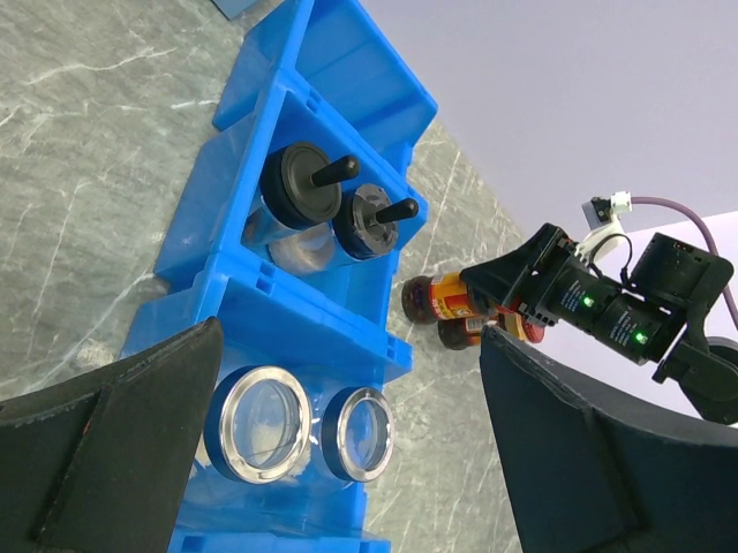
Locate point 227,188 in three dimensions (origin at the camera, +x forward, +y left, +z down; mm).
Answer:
(311, 96, -63)

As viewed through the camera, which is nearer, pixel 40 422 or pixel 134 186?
pixel 40 422

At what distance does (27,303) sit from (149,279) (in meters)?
0.08

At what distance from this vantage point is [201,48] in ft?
1.34

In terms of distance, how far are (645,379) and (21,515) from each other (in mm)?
961

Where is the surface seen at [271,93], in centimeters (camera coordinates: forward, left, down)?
(31.3, 6.7, -12.9)

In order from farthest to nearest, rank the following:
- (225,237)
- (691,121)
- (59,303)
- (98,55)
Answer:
1. (691,121)
2. (98,55)
3. (59,303)
4. (225,237)

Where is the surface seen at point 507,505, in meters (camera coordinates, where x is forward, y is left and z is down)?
(0.748, -0.235, 0.377)

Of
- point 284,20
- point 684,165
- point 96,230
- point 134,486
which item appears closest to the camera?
point 134,486

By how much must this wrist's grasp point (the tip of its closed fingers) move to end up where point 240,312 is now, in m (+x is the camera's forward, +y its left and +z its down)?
(0.158, 0.081, 0.005)

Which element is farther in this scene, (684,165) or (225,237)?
(684,165)

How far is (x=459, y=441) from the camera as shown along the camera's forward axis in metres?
0.66

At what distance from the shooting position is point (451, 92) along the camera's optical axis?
0.73m

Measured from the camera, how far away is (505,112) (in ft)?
2.46

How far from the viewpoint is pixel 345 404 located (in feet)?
1.06

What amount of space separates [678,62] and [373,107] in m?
0.46

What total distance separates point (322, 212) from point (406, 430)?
33.8 centimetres

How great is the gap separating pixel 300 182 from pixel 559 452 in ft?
0.87

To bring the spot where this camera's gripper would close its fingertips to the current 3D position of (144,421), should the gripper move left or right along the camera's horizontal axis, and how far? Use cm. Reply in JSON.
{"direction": "left", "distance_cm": 4.3}

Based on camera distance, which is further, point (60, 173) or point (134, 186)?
point (134, 186)

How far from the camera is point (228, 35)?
1.433 ft

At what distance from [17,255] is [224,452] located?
178mm

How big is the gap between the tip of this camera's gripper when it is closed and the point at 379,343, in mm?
214

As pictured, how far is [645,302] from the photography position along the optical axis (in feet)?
1.39

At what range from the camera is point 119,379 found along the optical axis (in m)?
0.09

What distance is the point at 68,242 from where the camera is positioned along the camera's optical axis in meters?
0.30

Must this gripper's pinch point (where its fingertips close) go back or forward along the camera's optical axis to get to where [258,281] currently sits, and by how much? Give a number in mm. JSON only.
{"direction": "forward", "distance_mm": 128}
